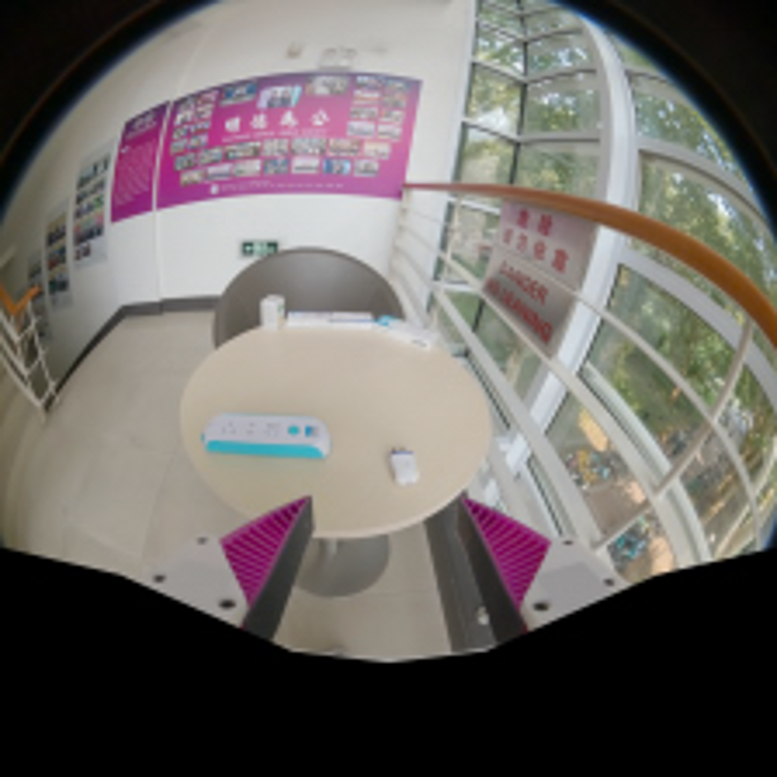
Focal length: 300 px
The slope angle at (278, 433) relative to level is 1°.
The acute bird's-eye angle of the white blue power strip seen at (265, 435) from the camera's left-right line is 7°.
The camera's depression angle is 36°.
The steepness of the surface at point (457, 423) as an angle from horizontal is 0°.
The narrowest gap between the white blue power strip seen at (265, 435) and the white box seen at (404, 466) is 0.089 meters.
